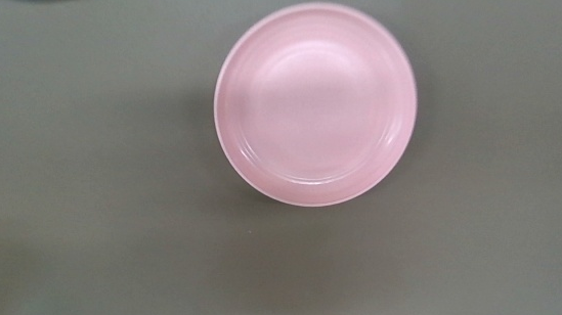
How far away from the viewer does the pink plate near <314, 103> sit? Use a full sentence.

The pink plate near <314, 103> has a depth from the camera of 0.404 meters.

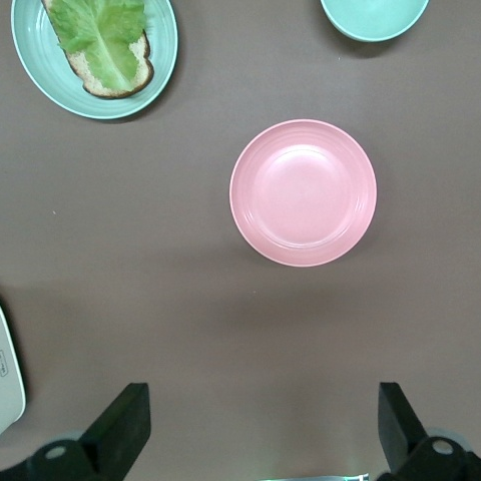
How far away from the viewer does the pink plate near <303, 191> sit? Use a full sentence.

The pink plate near <303, 191> has a depth from the camera of 0.541 meters.

